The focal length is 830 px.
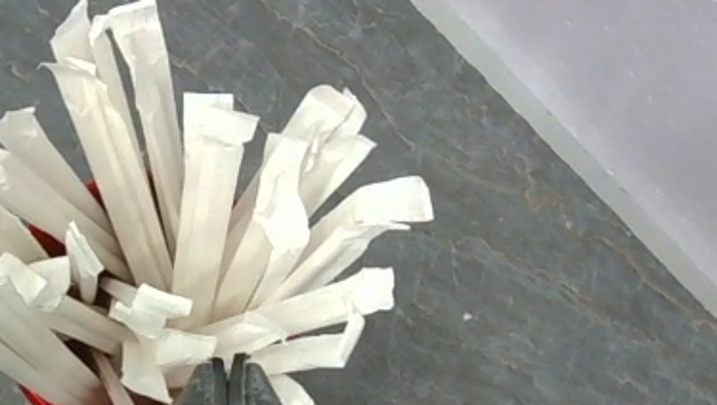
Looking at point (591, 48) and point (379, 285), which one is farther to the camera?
point (591, 48)

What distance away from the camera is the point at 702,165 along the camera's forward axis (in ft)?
1.698

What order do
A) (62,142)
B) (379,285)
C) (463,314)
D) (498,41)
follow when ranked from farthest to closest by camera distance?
(498,41), (463,314), (62,142), (379,285)

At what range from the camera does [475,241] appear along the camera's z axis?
0.508 meters

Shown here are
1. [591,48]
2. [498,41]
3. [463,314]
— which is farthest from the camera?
[498,41]

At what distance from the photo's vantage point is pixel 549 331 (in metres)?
0.501

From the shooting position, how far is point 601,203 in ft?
1.784

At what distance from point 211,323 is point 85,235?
0.157ft

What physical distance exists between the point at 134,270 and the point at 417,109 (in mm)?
306

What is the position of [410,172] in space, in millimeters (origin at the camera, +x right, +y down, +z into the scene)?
(29, -17, 512)

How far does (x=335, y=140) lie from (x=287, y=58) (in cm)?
26.4

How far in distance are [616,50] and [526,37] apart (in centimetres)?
6.0

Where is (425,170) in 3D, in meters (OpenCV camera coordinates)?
(0.038, -0.018, 0.515)

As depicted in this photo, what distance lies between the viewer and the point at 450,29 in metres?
0.557

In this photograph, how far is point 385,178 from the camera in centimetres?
50.5

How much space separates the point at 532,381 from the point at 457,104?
17.6 centimetres

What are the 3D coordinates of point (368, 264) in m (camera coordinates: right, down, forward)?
(0.004, 0.036, 0.480)

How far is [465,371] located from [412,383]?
33 mm

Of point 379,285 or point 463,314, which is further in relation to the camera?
point 463,314

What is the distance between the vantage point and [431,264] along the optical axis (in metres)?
0.493

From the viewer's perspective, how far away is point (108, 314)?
24.4 cm

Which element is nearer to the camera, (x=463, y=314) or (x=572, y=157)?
(x=463, y=314)

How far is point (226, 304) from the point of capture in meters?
0.257
